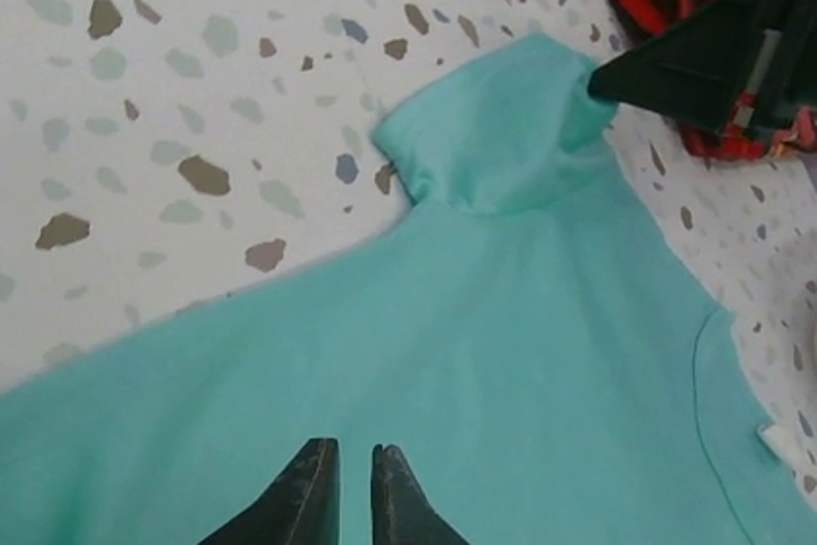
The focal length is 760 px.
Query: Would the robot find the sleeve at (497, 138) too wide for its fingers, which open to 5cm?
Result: yes
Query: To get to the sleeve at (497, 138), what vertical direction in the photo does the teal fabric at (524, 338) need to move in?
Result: up
